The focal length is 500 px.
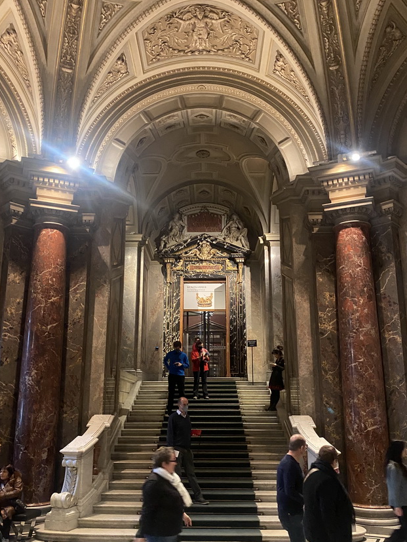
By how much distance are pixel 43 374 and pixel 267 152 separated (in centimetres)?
642

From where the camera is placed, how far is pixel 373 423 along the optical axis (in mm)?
7113

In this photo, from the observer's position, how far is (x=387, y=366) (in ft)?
24.7

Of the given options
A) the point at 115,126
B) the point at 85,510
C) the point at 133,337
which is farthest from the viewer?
the point at 133,337

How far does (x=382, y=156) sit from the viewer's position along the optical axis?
8.33 metres

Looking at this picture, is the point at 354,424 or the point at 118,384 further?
the point at 118,384

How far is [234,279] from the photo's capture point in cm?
1554

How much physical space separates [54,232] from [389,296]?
5.42 metres

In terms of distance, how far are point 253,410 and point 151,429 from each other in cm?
224

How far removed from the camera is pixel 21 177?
322 inches

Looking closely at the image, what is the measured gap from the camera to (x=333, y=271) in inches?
331

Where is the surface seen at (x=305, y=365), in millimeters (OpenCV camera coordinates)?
(1678, 1567, 8208)

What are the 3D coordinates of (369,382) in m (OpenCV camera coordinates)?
(2.43, 1.64, 7.27)

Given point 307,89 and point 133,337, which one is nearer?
point 307,89

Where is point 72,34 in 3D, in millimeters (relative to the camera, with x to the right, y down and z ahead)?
(-2210, -3983, 8631)

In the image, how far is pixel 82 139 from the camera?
9198mm

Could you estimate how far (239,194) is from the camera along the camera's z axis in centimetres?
1472

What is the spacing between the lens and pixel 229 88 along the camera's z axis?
9.68m

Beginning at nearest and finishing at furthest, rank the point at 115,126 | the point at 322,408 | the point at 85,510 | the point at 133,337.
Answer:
the point at 85,510, the point at 322,408, the point at 115,126, the point at 133,337

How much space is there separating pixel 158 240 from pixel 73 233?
707 cm

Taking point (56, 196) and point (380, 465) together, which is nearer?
point (380, 465)

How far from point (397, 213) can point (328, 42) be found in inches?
122

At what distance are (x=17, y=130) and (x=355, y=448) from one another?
7.44 meters
